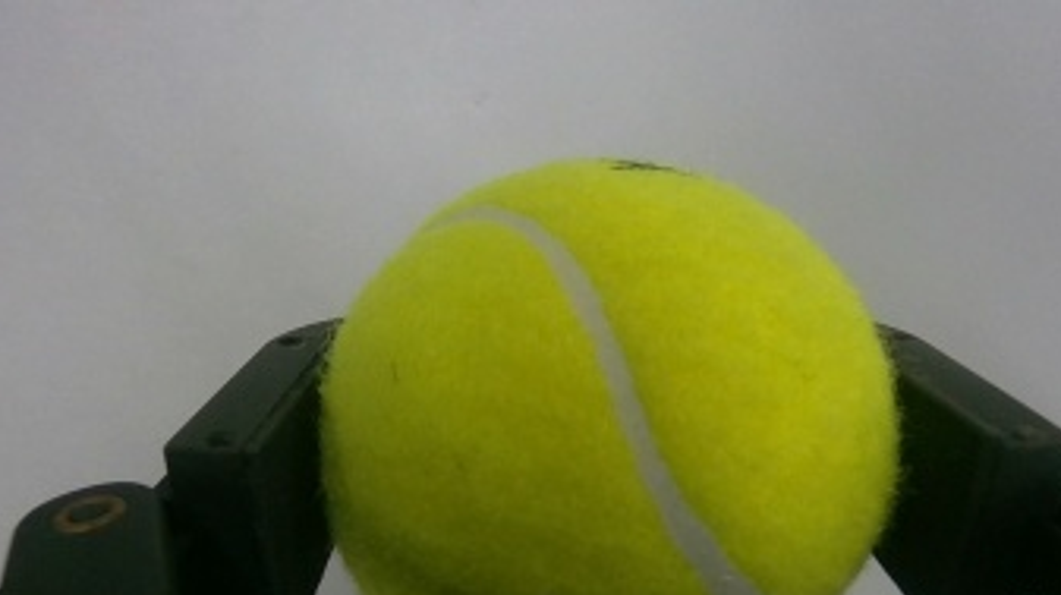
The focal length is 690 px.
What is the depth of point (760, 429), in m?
0.06
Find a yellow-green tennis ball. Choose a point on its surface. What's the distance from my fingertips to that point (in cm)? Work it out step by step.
Where the fingertips would meet: at (591, 417), depth ≈ 11.2 cm
Yellow-green tennis ball: at (609, 420), depth ≈ 6.4 cm
Ahead = object depth - fingertip depth = 6.4 - 11.2 = -4.8 cm
Right of the fingertips ≈ -0.2 cm
Down from the fingertips ≈ -0.3 cm
Distance = sqrt(ahead^2 + right^2 + down^2) = sqrt((-4.8)^2 + (-0.2)^2 + (-0.3)^2) = 4.8 cm
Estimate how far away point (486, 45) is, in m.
0.18
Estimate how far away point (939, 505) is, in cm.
7.9
